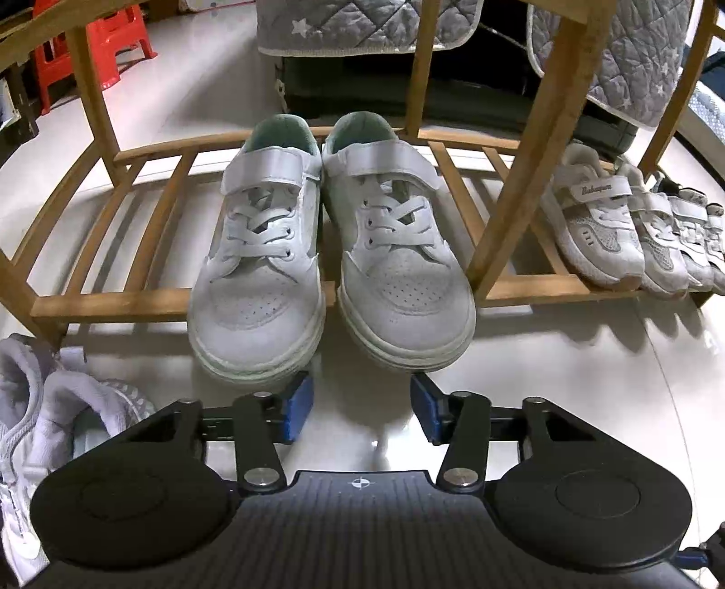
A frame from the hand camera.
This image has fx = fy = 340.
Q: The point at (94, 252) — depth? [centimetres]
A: 22.3 centimetres.
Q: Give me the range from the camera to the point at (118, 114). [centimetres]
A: 49.0 centimetres, roughly.
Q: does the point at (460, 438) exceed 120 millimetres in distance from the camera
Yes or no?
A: no
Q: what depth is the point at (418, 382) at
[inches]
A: Its depth is about 4.9 inches.
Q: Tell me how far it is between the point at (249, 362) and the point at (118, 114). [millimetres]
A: Around 694 millimetres, point to point.
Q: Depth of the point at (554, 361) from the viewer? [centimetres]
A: 24.2 centimetres or so.
